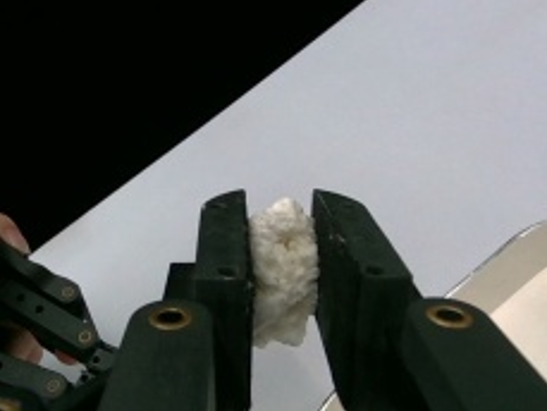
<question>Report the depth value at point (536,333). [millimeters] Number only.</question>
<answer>204</answer>
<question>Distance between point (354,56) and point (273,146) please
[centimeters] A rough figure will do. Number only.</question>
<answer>12</answer>
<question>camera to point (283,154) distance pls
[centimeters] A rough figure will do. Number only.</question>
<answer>39</answer>
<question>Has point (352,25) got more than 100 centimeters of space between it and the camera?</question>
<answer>no</answer>
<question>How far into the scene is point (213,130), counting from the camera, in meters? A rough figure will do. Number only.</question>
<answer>0.48</answer>
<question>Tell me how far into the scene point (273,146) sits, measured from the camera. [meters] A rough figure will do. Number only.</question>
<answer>0.41</answer>
